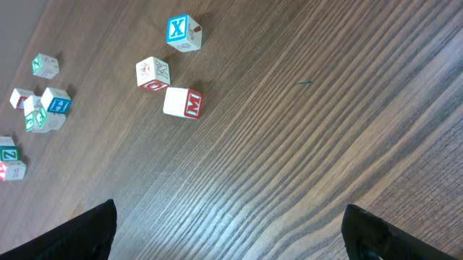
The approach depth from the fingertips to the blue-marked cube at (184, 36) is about 20.7 centimeters.
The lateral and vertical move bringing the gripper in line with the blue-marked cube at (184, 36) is 5.2 centimeters left and 5.7 centimeters up.
